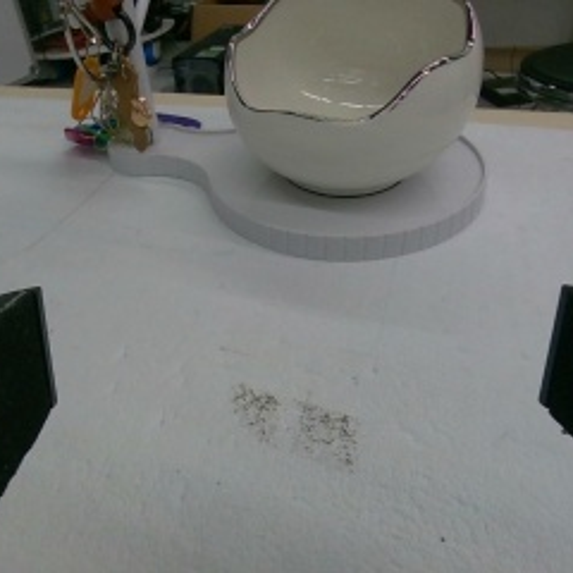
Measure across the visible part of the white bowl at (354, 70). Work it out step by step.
Physical span: about 12.2 cm
Edges: (228, 97), (476, 97)
Span in pixels = 476 - 228 = 248 px
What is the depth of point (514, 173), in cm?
32.5
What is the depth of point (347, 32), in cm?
30.8
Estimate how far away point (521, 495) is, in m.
0.17
